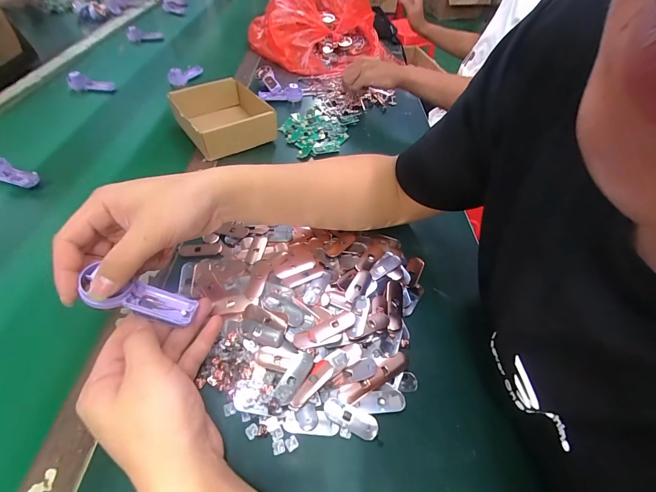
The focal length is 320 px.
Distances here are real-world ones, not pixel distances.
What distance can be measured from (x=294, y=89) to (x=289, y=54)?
0.596ft

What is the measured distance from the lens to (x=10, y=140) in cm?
59.8

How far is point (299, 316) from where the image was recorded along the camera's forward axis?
1.095 ft

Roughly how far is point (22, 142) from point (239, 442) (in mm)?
719

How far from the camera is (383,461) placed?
270 mm

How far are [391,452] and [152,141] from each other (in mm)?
715

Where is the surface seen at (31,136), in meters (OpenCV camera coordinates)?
(-0.574, -0.211, 0.616)

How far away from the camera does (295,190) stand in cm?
34.0

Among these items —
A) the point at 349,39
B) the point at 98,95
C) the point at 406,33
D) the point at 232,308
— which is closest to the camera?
the point at 232,308

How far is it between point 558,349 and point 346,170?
25.9cm

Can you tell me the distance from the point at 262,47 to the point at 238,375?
2.562ft

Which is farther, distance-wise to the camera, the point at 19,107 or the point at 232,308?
the point at 19,107

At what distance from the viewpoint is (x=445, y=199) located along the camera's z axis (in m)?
0.354

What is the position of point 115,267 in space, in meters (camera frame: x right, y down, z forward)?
(-0.165, 0.017, 0.248)

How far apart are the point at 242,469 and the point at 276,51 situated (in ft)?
2.767

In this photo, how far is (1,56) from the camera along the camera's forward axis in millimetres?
655

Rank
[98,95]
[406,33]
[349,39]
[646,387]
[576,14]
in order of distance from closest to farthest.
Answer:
[646,387], [576,14], [98,95], [349,39], [406,33]

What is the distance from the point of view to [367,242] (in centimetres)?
42.5

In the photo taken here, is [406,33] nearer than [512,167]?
No

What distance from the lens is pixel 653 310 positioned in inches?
5.79

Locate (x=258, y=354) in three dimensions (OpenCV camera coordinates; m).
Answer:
(-0.068, 0.106, 0.311)

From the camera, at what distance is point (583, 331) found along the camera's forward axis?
180 millimetres

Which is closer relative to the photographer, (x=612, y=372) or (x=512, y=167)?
(x=612, y=372)
